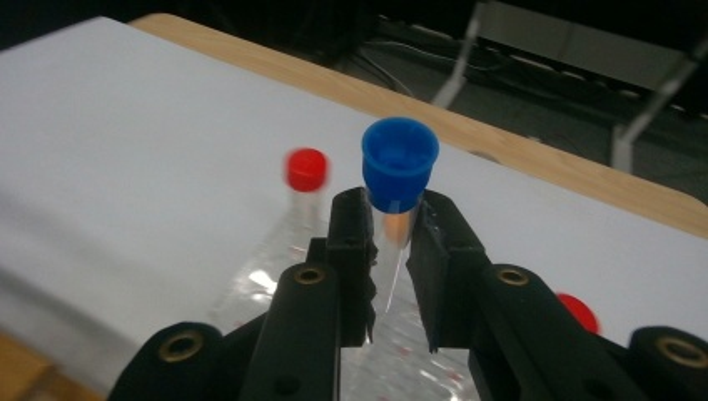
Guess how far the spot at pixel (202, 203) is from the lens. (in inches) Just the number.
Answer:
12.1
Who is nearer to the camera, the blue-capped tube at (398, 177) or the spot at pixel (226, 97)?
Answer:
blue-capped tube at (398, 177)
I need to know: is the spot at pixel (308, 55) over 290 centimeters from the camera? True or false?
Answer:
False
